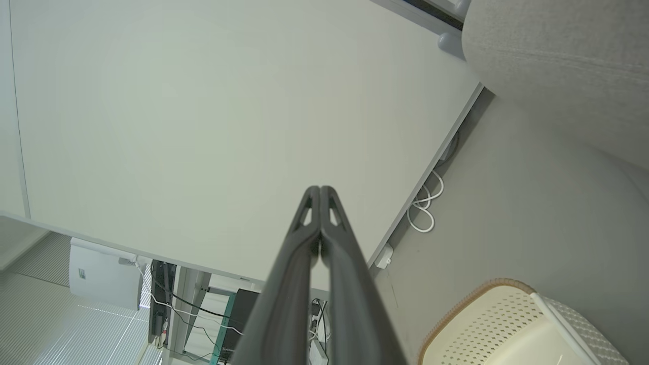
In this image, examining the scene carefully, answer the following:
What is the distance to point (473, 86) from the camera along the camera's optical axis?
662 millimetres

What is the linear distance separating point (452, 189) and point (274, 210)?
0.56 meters

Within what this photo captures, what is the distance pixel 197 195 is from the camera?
0.77m

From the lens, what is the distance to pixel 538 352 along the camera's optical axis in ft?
1.31

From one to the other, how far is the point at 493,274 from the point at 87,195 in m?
1.15

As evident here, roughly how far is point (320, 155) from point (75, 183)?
2.470 ft

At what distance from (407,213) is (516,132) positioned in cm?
43.8

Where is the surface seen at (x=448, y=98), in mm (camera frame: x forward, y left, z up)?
(674, -345, 229)

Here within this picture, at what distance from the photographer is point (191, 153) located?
0.70 meters

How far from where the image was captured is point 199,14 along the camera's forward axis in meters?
0.55

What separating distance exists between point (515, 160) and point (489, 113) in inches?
7.43

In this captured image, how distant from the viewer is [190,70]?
603 mm

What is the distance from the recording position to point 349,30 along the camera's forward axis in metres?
0.58

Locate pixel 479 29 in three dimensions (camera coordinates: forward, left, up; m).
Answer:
(0.310, -0.203, 0.196)

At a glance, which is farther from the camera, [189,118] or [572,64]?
[189,118]

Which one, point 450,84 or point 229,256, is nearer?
point 450,84

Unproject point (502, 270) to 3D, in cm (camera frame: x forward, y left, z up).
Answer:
(52.7, -39.2, -19.7)

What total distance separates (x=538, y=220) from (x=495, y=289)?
21.6cm

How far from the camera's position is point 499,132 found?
0.64 m

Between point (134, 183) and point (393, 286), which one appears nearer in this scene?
point (134, 183)

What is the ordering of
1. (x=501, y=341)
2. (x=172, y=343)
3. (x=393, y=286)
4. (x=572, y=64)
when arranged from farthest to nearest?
(x=172, y=343), (x=393, y=286), (x=501, y=341), (x=572, y=64)

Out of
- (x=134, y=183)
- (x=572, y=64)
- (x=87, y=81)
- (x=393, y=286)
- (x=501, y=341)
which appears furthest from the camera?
(x=393, y=286)

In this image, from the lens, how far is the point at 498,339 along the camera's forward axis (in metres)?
0.45
